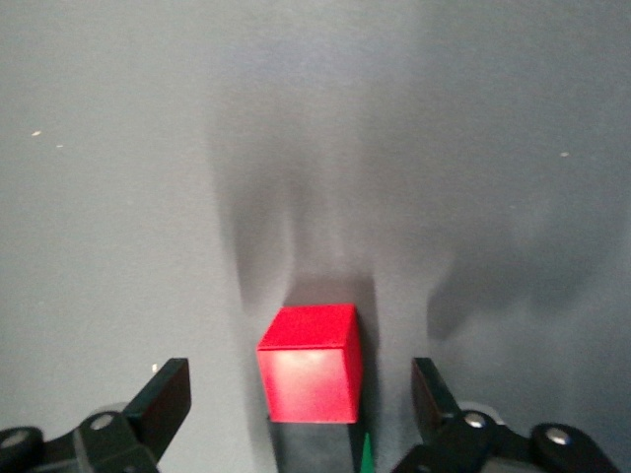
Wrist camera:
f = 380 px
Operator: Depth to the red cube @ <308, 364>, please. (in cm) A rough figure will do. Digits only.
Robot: 15
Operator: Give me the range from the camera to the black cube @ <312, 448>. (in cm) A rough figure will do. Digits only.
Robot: 17
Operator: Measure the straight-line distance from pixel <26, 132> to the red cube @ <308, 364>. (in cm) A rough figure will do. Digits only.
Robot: 17
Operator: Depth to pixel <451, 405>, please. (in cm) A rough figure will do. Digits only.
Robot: 11
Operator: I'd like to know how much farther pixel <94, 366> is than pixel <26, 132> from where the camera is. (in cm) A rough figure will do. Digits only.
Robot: 3
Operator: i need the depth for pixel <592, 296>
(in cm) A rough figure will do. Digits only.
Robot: 15
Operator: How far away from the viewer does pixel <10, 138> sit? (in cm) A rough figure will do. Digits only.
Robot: 18
